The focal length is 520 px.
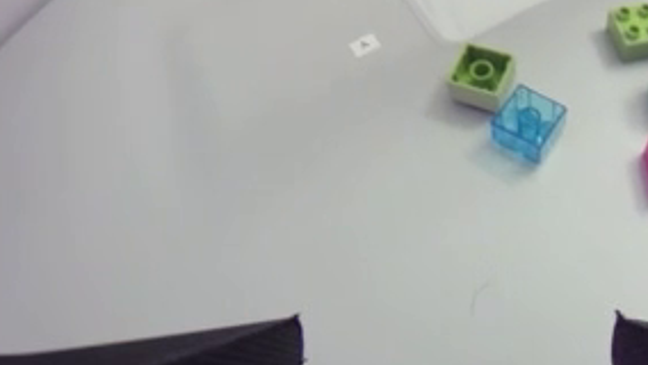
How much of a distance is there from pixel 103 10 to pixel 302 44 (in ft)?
0.899

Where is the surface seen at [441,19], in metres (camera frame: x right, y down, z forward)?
(0.071, -0.104, 0.309)

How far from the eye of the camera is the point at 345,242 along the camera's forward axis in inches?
11.69

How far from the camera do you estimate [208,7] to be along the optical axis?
433 mm

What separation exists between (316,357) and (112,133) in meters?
0.257

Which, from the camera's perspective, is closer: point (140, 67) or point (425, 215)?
point (425, 215)

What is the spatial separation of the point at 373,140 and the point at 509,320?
13.7 centimetres

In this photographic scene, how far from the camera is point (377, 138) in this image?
31.8 centimetres

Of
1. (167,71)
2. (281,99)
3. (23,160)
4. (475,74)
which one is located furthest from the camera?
(23,160)

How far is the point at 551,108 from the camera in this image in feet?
0.871

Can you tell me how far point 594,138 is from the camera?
0.881ft

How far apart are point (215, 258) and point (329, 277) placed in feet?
0.262

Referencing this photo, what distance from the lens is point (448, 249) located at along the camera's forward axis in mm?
274

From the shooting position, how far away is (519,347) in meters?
0.239

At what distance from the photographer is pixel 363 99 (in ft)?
1.093

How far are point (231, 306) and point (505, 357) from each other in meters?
0.163

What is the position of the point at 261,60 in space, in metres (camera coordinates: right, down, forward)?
(-0.049, -0.090, 0.381)

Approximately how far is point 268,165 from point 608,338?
23.0cm

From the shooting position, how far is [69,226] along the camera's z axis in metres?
0.388

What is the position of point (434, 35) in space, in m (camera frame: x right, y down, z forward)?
(0.072, -0.101, 0.337)

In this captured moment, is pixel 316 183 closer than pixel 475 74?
No

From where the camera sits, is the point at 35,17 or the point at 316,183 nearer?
the point at 316,183

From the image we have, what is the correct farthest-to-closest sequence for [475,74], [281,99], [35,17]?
[35,17] → [281,99] → [475,74]
